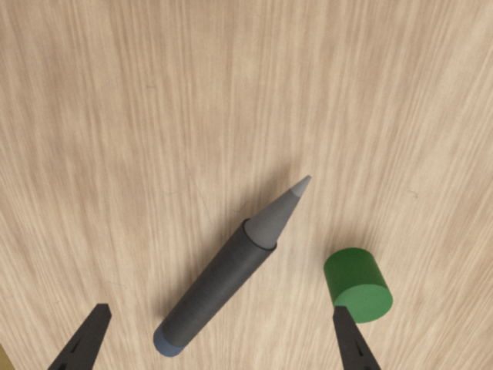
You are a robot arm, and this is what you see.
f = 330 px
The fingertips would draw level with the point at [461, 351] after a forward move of 0.026 m.
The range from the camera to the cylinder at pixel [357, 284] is 0.130 m.
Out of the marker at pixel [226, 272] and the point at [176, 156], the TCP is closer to the marker at pixel [226, 272].
